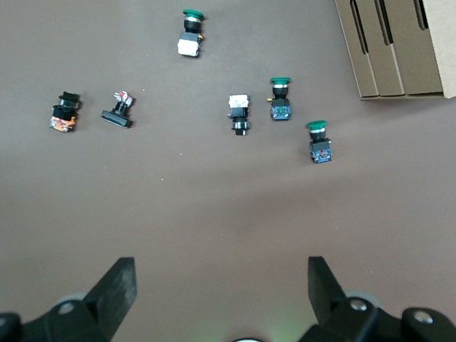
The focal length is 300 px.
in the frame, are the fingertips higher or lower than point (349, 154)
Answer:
lower
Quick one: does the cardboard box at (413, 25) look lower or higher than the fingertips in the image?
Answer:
higher
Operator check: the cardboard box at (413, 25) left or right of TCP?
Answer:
right
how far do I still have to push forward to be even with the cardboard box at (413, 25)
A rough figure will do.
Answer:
approximately 20cm
